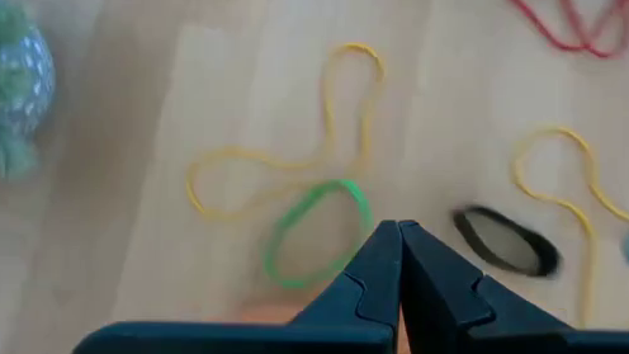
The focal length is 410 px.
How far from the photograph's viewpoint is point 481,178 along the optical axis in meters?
0.231

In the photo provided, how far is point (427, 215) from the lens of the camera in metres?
0.232

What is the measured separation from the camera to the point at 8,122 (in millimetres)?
180

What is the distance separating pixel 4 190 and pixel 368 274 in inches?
9.70

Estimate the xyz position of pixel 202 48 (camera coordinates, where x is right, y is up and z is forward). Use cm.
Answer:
(-6.4, 7.4, 24.1)

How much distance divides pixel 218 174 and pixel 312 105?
0.066 meters

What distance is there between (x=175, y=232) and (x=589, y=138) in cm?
24.6

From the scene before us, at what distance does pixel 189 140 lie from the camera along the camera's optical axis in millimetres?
239

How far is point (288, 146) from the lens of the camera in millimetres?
237

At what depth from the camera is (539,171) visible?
0.755 ft

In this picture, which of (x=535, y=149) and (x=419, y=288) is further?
(x=535, y=149)

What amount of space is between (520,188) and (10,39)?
25.4cm

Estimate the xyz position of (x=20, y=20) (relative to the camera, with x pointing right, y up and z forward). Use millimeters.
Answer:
(-119, 64, 175)

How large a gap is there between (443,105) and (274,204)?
0.113 meters

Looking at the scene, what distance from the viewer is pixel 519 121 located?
232 millimetres

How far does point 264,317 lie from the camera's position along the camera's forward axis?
0.229 meters

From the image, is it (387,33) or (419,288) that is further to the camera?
(387,33)

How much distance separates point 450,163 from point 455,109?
32 mm

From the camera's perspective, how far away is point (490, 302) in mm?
62

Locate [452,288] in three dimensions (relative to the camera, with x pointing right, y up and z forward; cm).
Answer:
(2.3, -1.9, 6.7)
